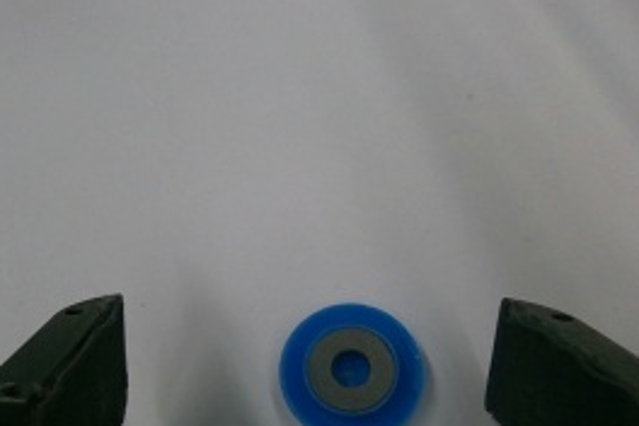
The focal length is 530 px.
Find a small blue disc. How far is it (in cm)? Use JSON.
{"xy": [352, 371], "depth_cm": 11.2}
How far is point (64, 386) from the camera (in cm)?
6.7
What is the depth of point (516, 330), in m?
0.082
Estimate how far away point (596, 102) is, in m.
0.131
